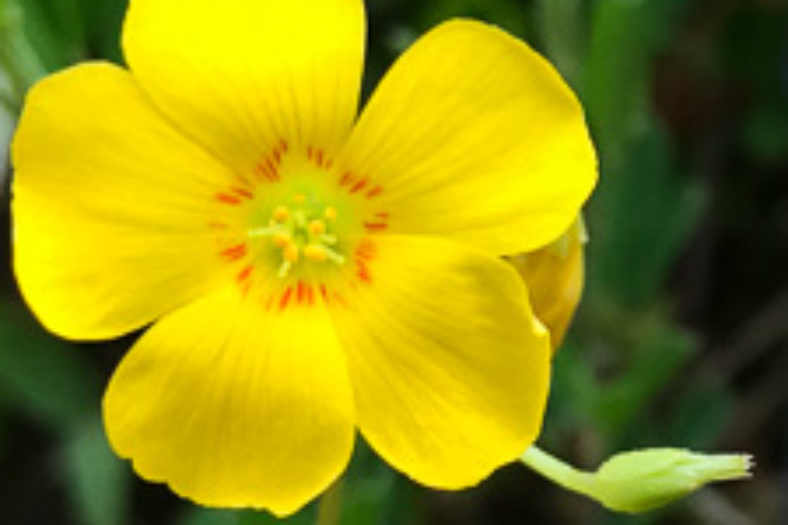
Q1. When you look at this photo, can you tell me which of the two, the yellow petal at (x=110, y=208) or point (x=782, y=386), is positioned farther away from the camera that took it?
A1. It would be point (x=782, y=386).

Q2. How far from the camera would you say the yellow flower at (x=295, y=232) is? Give it in centimeters.
A2. Somewhere near 9.8cm.

Q3. At what distance from the camera does point (x=299, y=15) appear? Give it in centimeters.
A3. I'd say 9.5cm.

Q4. Find the depth of point (x=85, y=316). Give it in centimeters.
A4. About 9.6cm.

Q5. distance camera point (x=453, y=337)
Give it in centimeters.
A5. Somewhere near 9.5cm.

Q6. Distance between the yellow flower at (x=295, y=232) and the yellow petal at (x=110, y=208) please
Give it in centimeters.
A6. 0.6cm or so.

Q7. What is the direct line distance between point (x=453, y=337) and point (x=782, y=386)? Give it in centimeters.
A7. They're about 6.4cm apart.

Q8. Please give distance of point (x=85, y=316) from point (x=299, y=15). Give it in centimeters.
A8. I'd say 1.2cm.

